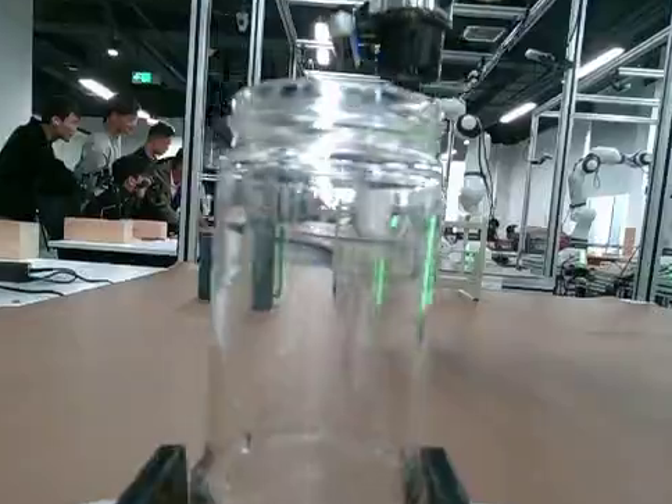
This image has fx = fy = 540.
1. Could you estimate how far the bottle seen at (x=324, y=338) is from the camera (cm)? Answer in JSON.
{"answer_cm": 10.8}
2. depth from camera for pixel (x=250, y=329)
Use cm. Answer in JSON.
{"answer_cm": 10.8}
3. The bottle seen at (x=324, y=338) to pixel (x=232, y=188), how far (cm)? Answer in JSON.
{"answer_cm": 3.5}
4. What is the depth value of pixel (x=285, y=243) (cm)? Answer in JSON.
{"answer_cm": 10.7}
